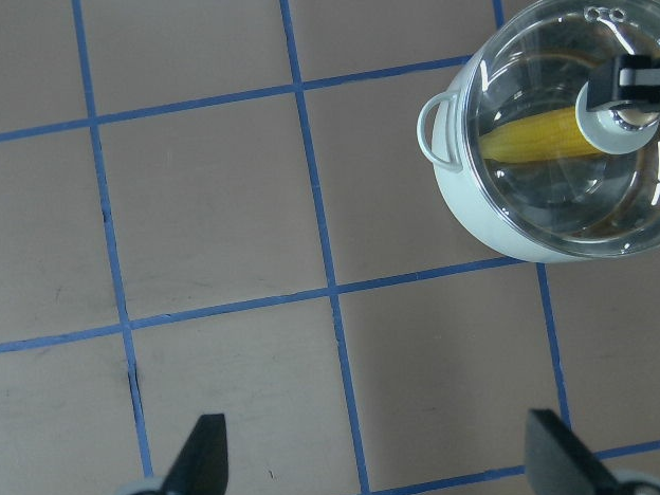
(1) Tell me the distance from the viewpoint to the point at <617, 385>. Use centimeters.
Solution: 55.6
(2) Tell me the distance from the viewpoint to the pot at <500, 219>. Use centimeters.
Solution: 43.2
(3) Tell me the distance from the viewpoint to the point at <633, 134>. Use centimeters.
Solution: 38.6
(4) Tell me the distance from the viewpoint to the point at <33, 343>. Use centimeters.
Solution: 56.0
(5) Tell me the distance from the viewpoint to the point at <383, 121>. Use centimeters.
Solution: 56.1
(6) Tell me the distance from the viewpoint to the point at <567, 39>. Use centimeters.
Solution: 46.4
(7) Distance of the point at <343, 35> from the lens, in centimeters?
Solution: 56.3
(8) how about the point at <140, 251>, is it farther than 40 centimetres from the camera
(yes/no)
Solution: Yes
